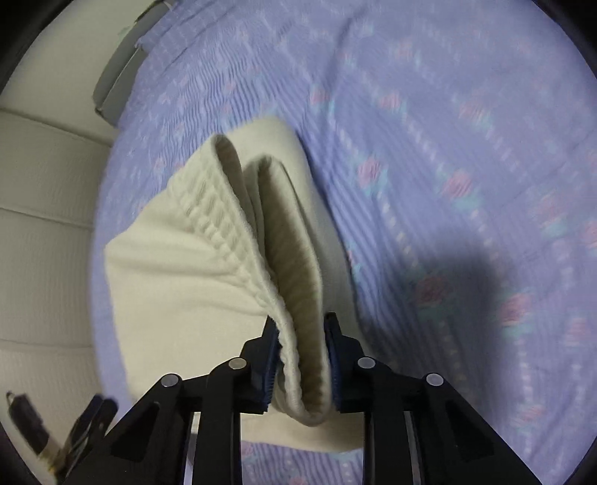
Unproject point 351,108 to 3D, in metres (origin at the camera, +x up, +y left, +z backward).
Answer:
(0.107, -0.036, -0.138)

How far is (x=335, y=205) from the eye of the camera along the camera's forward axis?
13.6 cm

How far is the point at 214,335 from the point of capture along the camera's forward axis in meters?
0.151

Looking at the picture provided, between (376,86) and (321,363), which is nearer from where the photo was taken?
(321,363)

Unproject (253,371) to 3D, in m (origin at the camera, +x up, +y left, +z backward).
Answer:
(-0.041, 0.017, -0.074)

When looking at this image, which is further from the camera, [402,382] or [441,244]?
[441,244]

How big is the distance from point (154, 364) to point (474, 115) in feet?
1.115

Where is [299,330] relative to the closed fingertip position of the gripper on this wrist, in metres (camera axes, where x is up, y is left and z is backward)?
(0.001, 0.002, 0.023)

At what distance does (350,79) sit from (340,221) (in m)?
0.124

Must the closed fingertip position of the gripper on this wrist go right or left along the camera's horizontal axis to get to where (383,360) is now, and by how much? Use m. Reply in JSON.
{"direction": "right", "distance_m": 0.044}

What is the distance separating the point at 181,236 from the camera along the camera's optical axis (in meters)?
0.158

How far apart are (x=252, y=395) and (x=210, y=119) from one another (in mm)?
290

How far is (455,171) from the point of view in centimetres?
10.1

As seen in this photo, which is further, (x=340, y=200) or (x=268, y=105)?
(x=268, y=105)

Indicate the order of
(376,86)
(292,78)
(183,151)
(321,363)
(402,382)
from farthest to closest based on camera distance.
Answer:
(183,151), (292,78), (376,86), (321,363), (402,382)

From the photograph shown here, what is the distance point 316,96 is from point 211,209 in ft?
0.420

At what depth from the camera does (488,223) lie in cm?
9.0

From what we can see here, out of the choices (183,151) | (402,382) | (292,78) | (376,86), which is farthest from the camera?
(183,151)

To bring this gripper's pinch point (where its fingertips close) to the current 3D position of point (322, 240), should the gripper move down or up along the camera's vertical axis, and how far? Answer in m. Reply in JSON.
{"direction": "up", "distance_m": 0.045}

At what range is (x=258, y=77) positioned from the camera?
20.2 cm

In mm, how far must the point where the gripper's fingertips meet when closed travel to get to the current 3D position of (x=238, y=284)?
45

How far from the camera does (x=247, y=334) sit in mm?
140

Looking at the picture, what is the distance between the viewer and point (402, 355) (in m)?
0.107

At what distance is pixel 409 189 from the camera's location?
11.4 cm

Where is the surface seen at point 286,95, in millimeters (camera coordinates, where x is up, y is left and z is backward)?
(148, 13, -173)

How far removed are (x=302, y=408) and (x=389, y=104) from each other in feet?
0.605

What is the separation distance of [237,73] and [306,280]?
29.6cm
